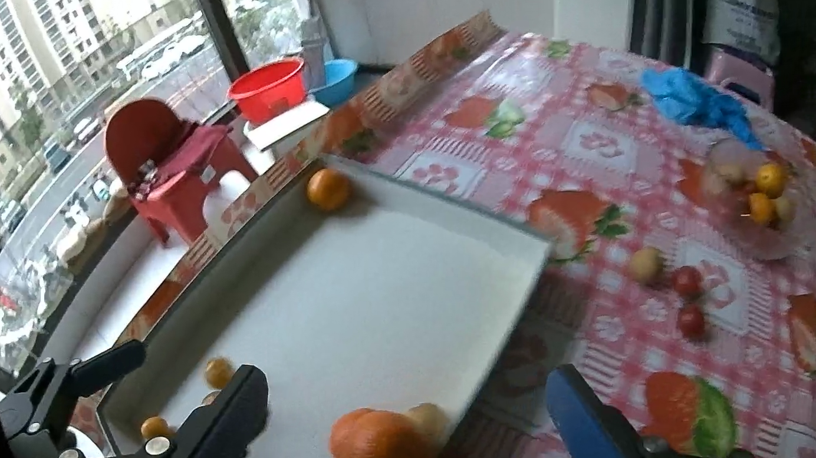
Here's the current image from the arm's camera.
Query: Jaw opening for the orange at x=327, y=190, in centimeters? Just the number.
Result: 3.6
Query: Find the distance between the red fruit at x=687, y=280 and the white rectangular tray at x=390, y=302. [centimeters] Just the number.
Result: 21.2
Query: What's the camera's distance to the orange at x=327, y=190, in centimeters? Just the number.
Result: 28.6
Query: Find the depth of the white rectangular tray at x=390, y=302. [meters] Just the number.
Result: 0.245
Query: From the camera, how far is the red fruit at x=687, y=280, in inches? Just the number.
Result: 7.7
